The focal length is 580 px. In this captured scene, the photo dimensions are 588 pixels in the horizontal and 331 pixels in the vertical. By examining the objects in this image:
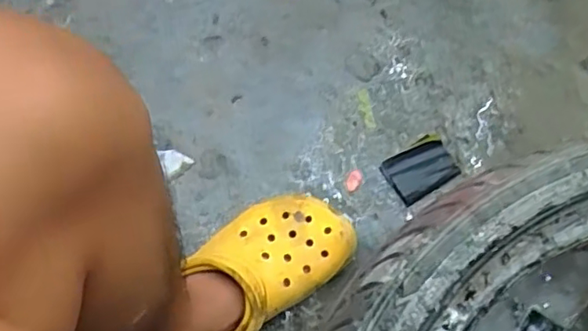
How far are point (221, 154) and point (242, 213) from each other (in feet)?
0.277

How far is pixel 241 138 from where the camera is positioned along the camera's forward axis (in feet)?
2.158

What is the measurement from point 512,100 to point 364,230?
0.229 meters

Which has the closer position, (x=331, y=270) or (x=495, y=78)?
(x=331, y=270)

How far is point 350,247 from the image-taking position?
584 mm

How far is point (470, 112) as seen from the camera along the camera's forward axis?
0.664m

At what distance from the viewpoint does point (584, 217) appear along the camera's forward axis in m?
0.406

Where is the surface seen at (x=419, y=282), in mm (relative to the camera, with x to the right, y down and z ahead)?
(85, 79, 392)

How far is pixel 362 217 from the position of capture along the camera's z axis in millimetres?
634

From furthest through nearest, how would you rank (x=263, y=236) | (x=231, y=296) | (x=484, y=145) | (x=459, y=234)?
(x=484, y=145), (x=263, y=236), (x=231, y=296), (x=459, y=234)

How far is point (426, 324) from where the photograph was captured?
383mm

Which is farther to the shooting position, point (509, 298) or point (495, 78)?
point (495, 78)

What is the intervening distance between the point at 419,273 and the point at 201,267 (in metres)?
0.232

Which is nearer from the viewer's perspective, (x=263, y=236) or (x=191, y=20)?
(x=263, y=236)

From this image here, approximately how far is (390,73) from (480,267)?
328 mm

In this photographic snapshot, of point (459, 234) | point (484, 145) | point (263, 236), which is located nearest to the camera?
point (459, 234)

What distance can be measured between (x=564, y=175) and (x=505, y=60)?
0.302 metres

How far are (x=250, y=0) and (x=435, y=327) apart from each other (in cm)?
46.1

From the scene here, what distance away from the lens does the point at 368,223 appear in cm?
63.4

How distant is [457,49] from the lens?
68.2 cm

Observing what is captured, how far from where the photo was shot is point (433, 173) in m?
0.635

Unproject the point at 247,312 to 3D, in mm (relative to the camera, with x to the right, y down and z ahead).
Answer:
(-42, 132, 524)

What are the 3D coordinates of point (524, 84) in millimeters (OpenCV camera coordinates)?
(265, -93, 672)
